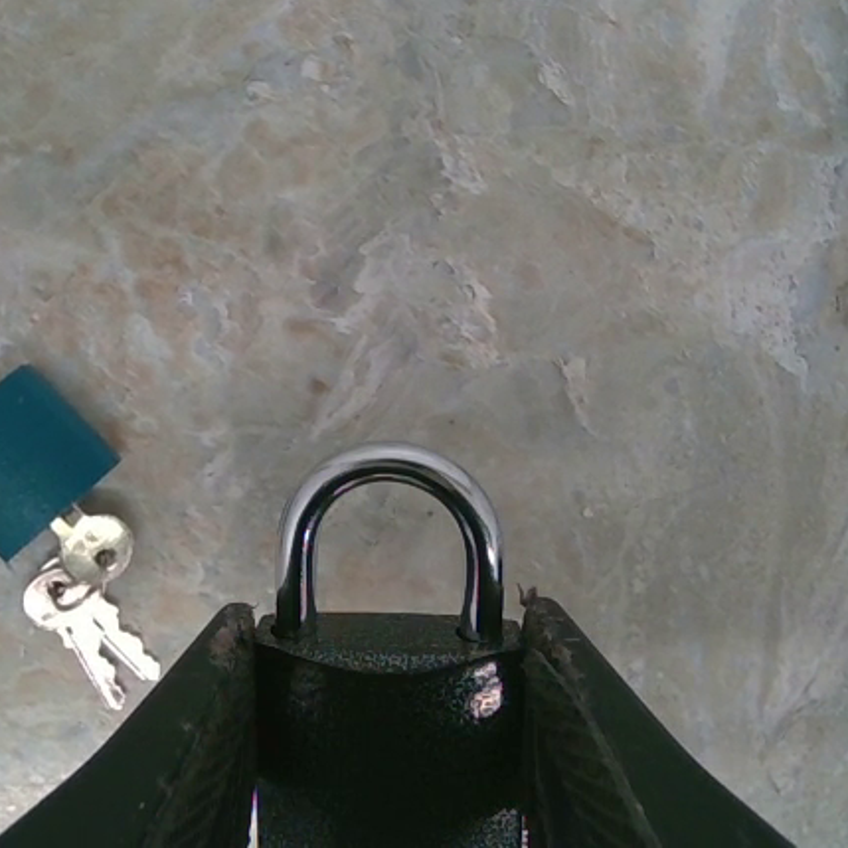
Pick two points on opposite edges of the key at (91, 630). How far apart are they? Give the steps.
Actual size ≈ 1.6 cm
Endpoints: (69, 650), (115, 609)
Apparent size = √((115 - 69)² + (650 - 609)²) = 62 px
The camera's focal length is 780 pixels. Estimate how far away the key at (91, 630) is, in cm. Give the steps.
Depth = focal length · actual size / apparent size = 780 · 1.6 / 62 = 20.1 cm
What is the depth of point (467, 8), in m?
0.227
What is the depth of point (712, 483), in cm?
24.8
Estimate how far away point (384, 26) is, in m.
0.222
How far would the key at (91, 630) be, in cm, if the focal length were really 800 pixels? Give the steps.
Depth = focal length · actual size / apparent size = 800 · 1.6 / 62 = 20.6 cm
